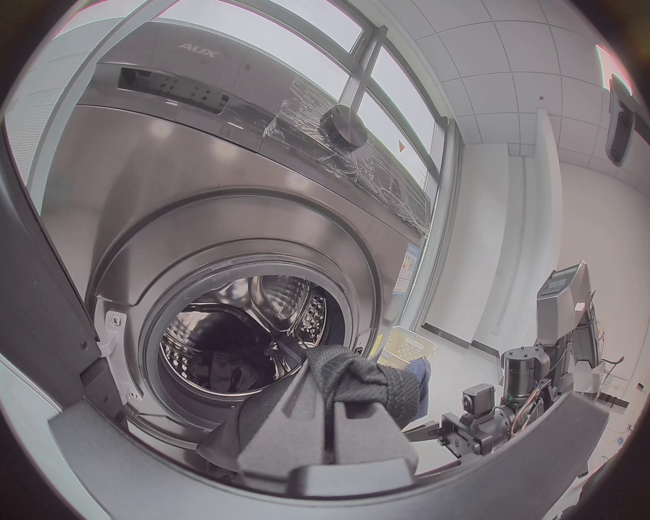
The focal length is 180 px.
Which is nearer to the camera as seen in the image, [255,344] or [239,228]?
[239,228]

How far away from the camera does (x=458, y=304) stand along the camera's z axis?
1850 millimetres

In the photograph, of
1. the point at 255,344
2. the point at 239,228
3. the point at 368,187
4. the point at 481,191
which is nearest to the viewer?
the point at 239,228

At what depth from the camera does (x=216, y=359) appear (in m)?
0.357

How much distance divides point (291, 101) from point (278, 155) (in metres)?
0.062

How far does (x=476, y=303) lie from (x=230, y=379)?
250.0cm

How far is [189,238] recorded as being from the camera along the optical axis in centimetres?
13.7

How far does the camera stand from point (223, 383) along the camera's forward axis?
13.19 inches

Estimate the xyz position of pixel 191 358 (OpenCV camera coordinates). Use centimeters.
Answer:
(-36.6, 27.5, 37.3)

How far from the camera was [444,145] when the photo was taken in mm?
1799

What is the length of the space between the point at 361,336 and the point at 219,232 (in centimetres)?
30.1

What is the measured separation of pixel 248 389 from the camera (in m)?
0.339

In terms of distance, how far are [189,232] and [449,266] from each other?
2.564m

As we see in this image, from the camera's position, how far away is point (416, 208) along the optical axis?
0.309 m

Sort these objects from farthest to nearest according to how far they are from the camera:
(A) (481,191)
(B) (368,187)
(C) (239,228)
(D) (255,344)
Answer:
1. (A) (481,191)
2. (D) (255,344)
3. (B) (368,187)
4. (C) (239,228)

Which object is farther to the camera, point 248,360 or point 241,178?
point 248,360

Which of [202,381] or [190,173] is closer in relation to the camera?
[190,173]

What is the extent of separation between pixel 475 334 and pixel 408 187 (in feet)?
8.479

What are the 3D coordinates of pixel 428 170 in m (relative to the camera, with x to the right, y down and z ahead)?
(1.257, -1.063, 1.797)

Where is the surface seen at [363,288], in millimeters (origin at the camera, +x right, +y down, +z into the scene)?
(67, 52, 295)

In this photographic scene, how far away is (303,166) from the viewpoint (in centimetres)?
17.1

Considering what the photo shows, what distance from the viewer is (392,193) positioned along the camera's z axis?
0.253 meters

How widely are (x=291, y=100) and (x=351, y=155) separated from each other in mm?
94
